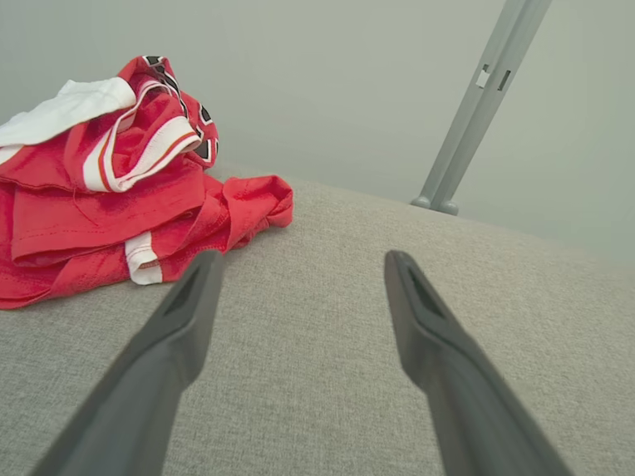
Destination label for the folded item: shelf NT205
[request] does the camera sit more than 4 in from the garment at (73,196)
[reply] Yes.
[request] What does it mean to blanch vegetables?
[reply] Boil briefly, then cool in ice water
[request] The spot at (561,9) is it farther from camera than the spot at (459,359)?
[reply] Yes.
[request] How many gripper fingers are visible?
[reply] There are two gripper fingers visible.
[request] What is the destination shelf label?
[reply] NT205
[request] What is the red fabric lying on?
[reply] A grey textured surface
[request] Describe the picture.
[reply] A crumpled red and white garment lies on a grey fabric-like surface in front of a pale wall, with two dark gripper fingers in the foreground.
